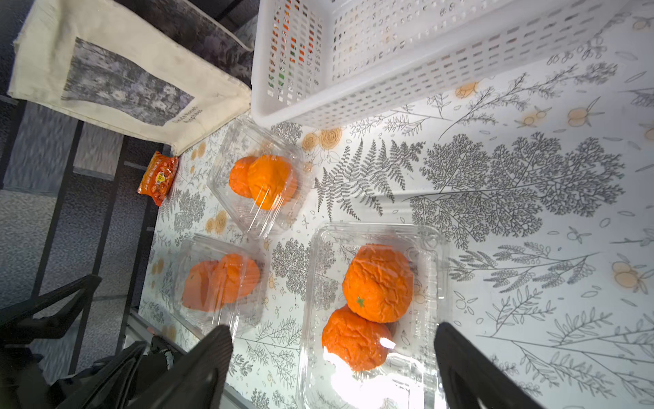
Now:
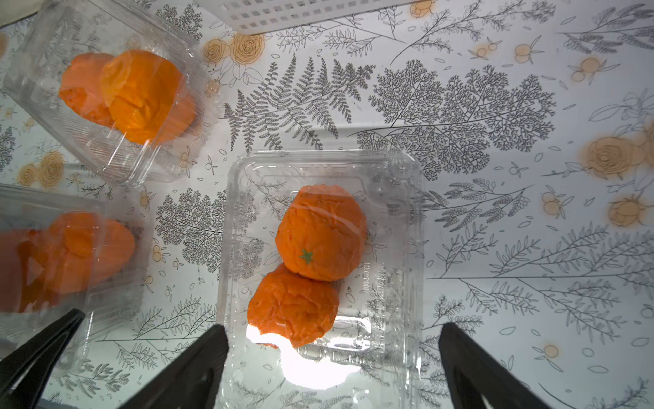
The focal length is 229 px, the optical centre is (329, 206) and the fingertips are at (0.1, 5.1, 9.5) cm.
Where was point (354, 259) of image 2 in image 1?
[398, 308]
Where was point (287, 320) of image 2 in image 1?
[346, 348]
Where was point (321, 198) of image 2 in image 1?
[371, 258]
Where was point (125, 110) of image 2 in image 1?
[259, 193]
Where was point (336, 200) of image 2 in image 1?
[383, 260]
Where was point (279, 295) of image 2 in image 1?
[341, 328]
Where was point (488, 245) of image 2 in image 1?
[545, 311]
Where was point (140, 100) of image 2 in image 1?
[267, 186]
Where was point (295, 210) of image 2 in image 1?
[353, 266]
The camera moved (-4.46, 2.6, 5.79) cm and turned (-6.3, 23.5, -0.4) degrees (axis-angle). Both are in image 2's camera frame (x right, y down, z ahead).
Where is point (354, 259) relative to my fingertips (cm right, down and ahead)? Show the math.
Match in image 1: (398, 308)
Lens distortion: small
With the camera's turn undone = (398, 308) rotated by (6.3, -23.5, 0.4) degrees = (301, 276)
Disparity in x = 301 - 354 = -53 px
Pixels from centre = 301 - 329 = -28 px
Depth = (focal length * move right - pixels from centre * move ahead) / disparity = (229 * (-4.46) - (-28) * 5.79) / (-53) = (-1021.34 - (-162.12)) / (-53) = -859.22 / (-53) = 16.2 cm
Right of the camera: about 1.7 cm
Down from the camera: about 3.5 cm
Offset = (right, down, depth) - fingertips = (1.7, 3.5, 16.2) - (0.1, 5.1, 9.5) = (1.6, -1.6, 6.7) cm
If I closed now, would that point be between the fingertips? no
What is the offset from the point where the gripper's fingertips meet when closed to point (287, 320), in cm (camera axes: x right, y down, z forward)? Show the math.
Match in image 1: (346, 348)
Lens distortion: small
With the camera's turn undone = (346, 348) rotated by (6.3, -23.5, 0.4) degrees = (250, 321)
Disparity in x = 250 - 287 = -37 px
Pixels from centre = 250 - 329 = -79 px
Depth = (focal length * move right - pixels from centre * move ahead) / disparity = (229 * (-4.46) - (-79) * 5.79) / (-37) = (-1021.34 - (-457.41)) / (-37) = -563.93 / (-37) = 15.2 cm
Right of the camera: about -2.8 cm
Down from the camera: about 7.1 cm
Offset = (right, down, depth) - fingertips = (-2.8, 7.1, 15.2) - (0.1, 5.1, 9.5) = (-2.9, 2.0, 5.7) cm
If I closed now, would that point be between the fingertips? no
